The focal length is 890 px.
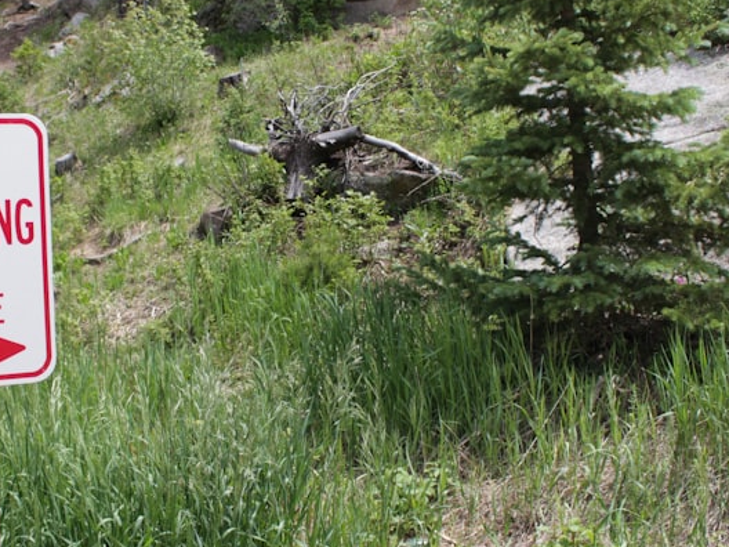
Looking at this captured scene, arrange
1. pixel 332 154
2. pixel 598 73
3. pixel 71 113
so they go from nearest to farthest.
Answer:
pixel 598 73
pixel 332 154
pixel 71 113

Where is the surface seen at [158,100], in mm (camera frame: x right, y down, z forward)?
(-3023, -2536, 12695)

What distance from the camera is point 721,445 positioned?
4.10m

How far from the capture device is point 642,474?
13.2ft

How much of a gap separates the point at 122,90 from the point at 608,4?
37.2 ft

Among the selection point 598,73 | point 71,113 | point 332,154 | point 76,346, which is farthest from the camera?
point 71,113

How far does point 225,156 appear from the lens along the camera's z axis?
1007 cm

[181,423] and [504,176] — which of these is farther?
[504,176]

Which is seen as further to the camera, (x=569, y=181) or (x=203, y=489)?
(x=569, y=181)

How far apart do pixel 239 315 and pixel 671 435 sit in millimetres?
3083

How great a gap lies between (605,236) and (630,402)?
88 centimetres

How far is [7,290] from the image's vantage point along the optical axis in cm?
225

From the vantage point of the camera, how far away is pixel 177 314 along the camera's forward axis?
6.67m

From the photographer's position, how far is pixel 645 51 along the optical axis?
4694mm

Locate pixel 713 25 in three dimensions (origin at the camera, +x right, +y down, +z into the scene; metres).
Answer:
(1.77, -1.27, 4.69)

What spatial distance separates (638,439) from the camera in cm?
413

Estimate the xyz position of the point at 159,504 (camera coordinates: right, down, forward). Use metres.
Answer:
(-0.75, 0.84, 3.26)

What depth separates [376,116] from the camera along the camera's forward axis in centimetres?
925

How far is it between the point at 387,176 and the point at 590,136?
332cm

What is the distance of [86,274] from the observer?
29.4ft

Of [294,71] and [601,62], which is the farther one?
[294,71]

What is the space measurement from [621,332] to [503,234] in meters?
0.84

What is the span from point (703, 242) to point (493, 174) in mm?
1232
